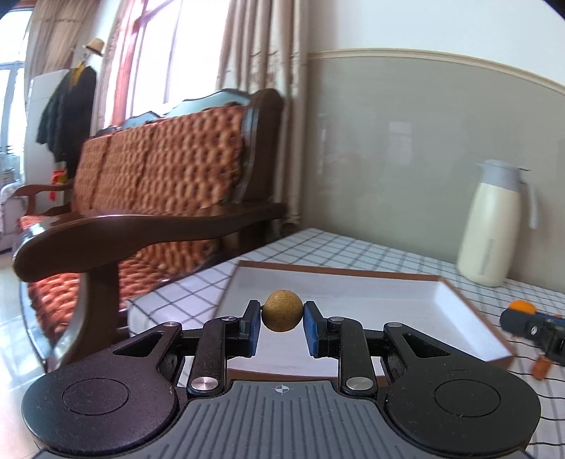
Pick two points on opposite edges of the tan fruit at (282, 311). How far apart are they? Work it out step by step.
True size ≈ 2.2 cm
Endpoints: (282, 290), (282, 332)
Apparent size = 332 - 290 = 42 px
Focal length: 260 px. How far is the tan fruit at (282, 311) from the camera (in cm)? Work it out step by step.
Depth = focal length · true size / apparent size = 260 · 2.2 / 42 = 13.6 cm
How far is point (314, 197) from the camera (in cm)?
79.1
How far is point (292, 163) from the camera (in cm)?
75.4
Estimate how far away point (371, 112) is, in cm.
63.9
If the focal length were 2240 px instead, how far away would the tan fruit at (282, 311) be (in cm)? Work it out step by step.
Depth = focal length · true size / apparent size = 2240 · 2.2 / 42 = 117.3 cm
